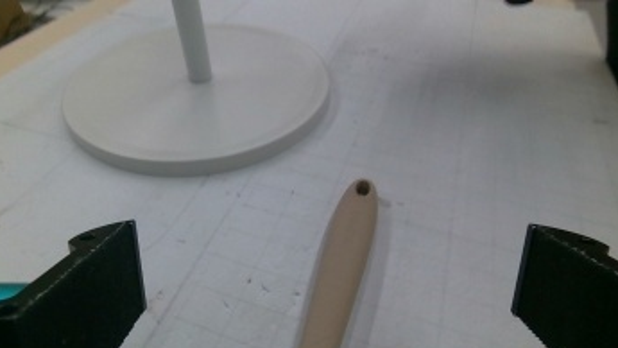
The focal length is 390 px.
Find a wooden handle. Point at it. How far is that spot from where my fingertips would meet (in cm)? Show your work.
Where the fingertips would meet: pixel (321, 241), depth ≈ 11.4 cm
Wooden handle: pixel (350, 230), depth ≈ 20.3 cm
Ahead = object depth − fingertip depth = 20.3 − 11.4 = 8.9 cm
Right of the fingertips ≈ 2.2 cm
Down from the fingertips ≈ 0.0 cm
Total distance = √(ahead² + right² + down²) = √(8.9² + 2.2² + 0.0²) = 9.2 cm
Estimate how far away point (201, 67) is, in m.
0.30
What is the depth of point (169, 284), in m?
0.20
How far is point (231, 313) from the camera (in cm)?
18.8
